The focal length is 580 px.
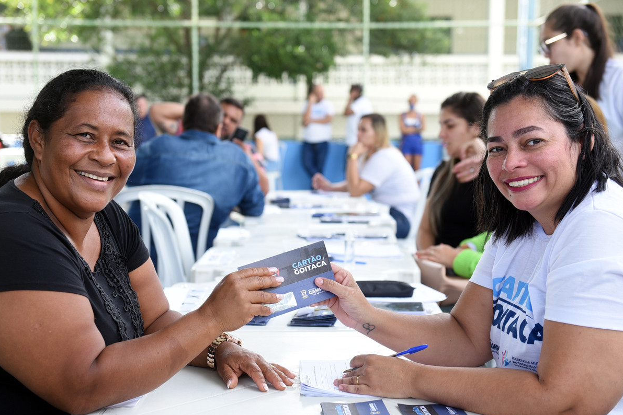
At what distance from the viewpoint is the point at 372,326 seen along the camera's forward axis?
1713 mm

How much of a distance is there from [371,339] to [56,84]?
1.17m

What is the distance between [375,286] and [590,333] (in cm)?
104

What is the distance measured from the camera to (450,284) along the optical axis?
2.91m

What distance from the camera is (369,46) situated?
11.0 metres

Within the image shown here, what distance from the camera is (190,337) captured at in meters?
1.36

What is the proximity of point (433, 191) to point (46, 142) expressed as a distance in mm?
2722

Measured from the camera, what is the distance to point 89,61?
39.2 feet

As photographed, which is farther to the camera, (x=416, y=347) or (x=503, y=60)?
(x=503, y=60)

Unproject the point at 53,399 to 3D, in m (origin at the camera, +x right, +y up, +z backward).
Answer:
(-0.56, -0.41, -1.25)

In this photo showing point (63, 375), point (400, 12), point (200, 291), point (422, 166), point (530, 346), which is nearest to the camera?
point (63, 375)

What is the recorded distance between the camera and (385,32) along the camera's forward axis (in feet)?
35.5

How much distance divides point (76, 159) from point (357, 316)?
89cm

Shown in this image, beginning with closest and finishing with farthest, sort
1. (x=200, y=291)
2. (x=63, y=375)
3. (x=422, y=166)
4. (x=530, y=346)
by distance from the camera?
(x=63, y=375) → (x=530, y=346) → (x=200, y=291) → (x=422, y=166)

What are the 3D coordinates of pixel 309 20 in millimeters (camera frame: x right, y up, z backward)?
(-43, 3895, -12046)

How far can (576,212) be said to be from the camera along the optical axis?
4.55 ft

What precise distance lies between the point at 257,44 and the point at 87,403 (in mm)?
10545

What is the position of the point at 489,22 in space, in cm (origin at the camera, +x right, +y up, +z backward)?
(287, 298, -931)

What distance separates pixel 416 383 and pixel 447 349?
0.36 m

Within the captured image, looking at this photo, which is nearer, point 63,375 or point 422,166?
point 63,375

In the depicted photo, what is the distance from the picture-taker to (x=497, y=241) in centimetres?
170

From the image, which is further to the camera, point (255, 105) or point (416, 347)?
point (255, 105)

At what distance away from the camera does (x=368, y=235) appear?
354cm
